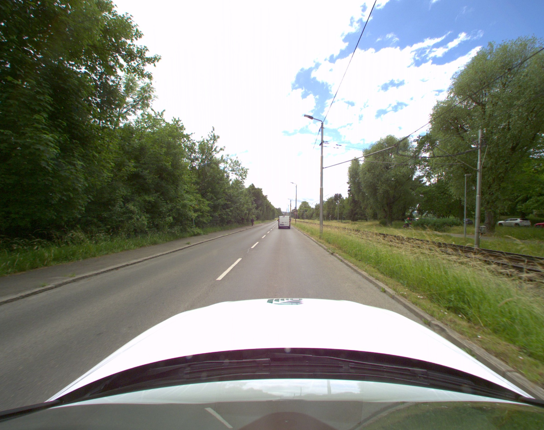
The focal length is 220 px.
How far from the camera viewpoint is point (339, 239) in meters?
10.1

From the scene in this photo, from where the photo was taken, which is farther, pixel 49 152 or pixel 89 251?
pixel 89 251

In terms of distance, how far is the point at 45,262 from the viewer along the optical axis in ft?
22.9

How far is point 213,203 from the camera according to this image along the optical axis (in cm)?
2344

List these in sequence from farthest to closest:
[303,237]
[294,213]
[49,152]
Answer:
[294,213], [303,237], [49,152]

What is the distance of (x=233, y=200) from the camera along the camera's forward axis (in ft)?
97.8

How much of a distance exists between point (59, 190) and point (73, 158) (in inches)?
45.6

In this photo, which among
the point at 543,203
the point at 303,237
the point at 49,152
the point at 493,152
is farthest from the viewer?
the point at 543,203

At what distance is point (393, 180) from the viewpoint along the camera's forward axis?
38281mm

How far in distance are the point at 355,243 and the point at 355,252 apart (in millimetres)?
424

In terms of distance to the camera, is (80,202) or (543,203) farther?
(543,203)

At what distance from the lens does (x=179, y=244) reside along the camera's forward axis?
41.3ft

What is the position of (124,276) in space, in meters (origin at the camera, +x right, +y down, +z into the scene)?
(-4.06, 1.67, 6.18)

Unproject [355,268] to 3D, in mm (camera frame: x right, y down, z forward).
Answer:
(2402, 1528, 6102)

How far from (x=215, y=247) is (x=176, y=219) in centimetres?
524

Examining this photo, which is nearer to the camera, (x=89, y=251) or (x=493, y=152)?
(x=89, y=251)

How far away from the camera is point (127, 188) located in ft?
39.6

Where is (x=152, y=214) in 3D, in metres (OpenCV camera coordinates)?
(-7.39, -0.04, 13.85)

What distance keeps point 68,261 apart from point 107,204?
5.16m

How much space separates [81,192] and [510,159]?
30.8 metres

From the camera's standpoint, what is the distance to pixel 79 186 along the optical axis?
7.48 metres

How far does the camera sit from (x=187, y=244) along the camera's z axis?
1297cm

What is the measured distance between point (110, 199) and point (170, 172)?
14.0 feet
